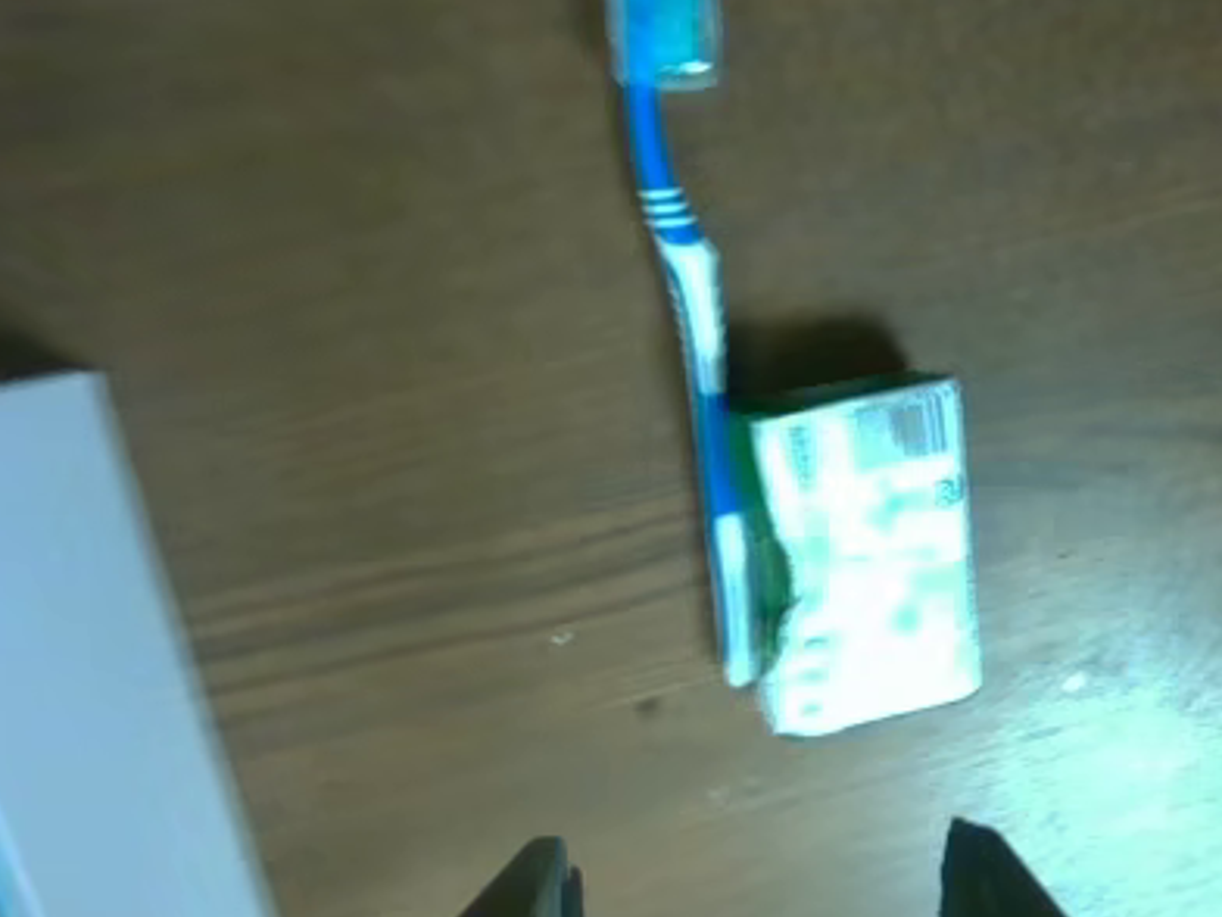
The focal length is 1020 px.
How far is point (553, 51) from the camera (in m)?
0.239
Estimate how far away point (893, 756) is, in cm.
29.6
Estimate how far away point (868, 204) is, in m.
0.256
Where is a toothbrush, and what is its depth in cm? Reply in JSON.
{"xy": [643, 42], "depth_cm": 23.3}
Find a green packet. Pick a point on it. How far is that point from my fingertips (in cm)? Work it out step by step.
Where the fingertips would meet: pixel (718, 892), depth ≈ 9.5 cm
Green packet: pixel (849, 447), depth ≈ 23.9 cm
Ahead = object depth − fingertip depth = 23.9 − 9.5 = 14.4 cm
Right of the fingertips ≈ 3.1 cm
Down from the fingertips ≈ -5.2 cm
Straight-line distance = √(ahead² + right² + down²) = √(14.4² + 3.1² + (-5.2)²) = 15.6 cm
